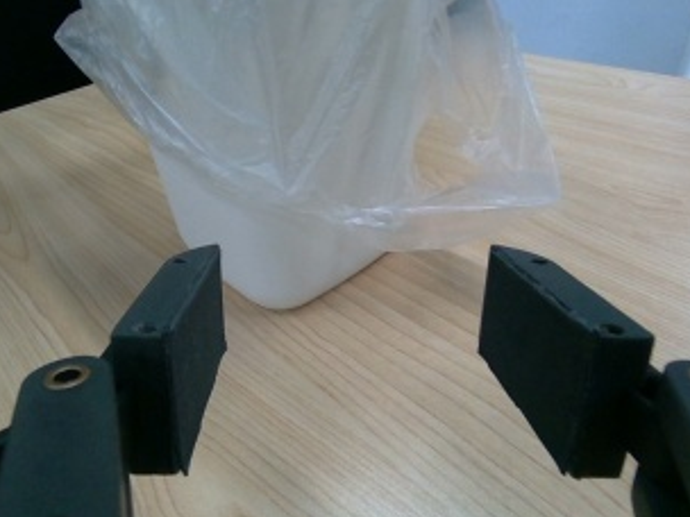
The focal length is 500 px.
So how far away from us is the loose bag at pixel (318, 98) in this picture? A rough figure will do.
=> The loose bag at pixel (318, 98) sits about 0.18 m away.
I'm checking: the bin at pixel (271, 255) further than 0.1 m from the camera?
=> Yes.
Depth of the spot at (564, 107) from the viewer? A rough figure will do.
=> 0.40 m or so.
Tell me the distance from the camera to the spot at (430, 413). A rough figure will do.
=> Estimated at 0.19 m.
